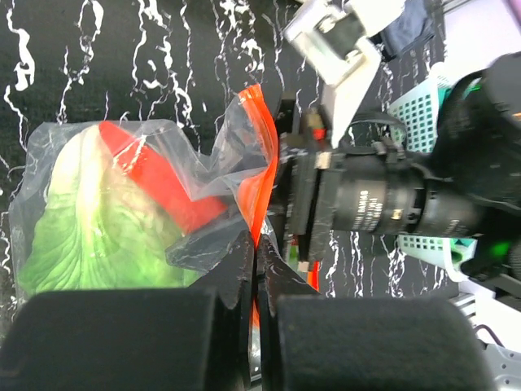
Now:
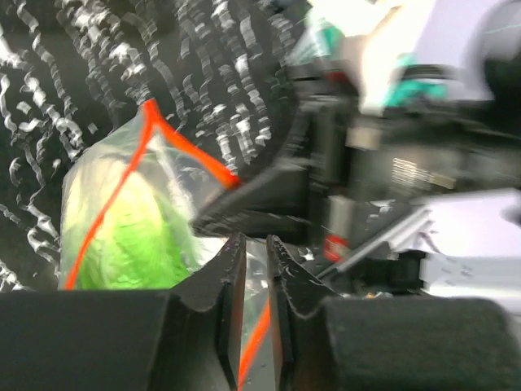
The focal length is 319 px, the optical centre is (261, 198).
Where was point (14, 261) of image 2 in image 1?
hidden
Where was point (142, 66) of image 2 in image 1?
[265, 66]
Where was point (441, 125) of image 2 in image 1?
moved
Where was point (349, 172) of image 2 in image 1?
moved
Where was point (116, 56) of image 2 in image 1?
[246, 48]
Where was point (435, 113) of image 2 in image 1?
moved
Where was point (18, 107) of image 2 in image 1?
[148, 63]
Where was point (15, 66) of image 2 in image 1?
[158, 25]
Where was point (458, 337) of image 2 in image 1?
on the gripper
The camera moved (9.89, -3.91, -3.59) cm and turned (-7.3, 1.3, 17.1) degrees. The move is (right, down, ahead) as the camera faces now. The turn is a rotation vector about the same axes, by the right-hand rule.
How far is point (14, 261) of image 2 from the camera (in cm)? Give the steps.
Same point in image 1: hidden, so can't triangulate
Depth by eye ~ 32.5 cm
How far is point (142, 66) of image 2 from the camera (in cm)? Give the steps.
Same point in image 1: (265, 66)
Lens distortion: small
Without the rotation = (265, 66) rotated by (7.3, -1.3, -17.1) degrees = (210, 22)
Disparity in x = 210 - 142 = 68 px
Pixels from centre = 210 - 261 = -51 px
Depth = (focal length * move right - pixels from centre * move ahead) / disparity = (319 * 9.89 - (-51) * (-3.59)) / 68 = (3154.91 - 183.09) / 68 = 2971.82 / 68 = 43.7 cm
